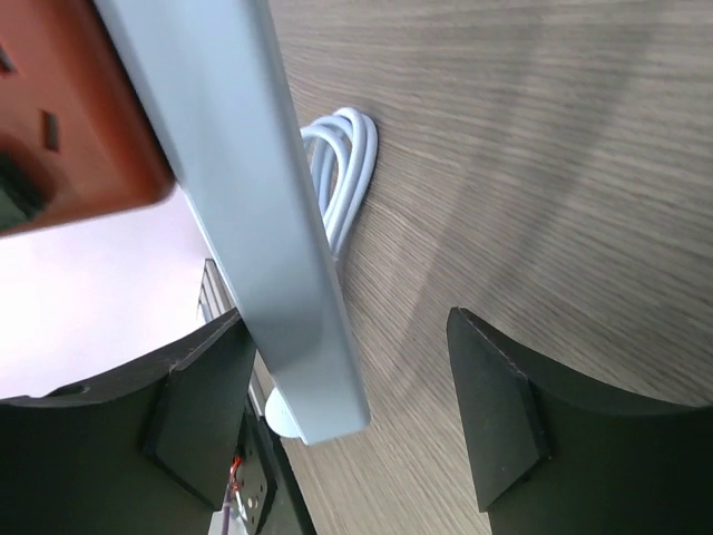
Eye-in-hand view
the strip at <262, 213> or pixel <32, 29> nearer to camera
Answer: pixel <32, 29>
the cube at <67, 124> or pixel <612, 217> nearer to camera
Answer: the cube at <67, 124>
pixel <172, 376> or pixel <326, 19> nearer to camera
Answer: pixel <172, 376>
pixel <386, 467> or pixel <186, 68> nearer to camera
Answer: pixel <186, 68>
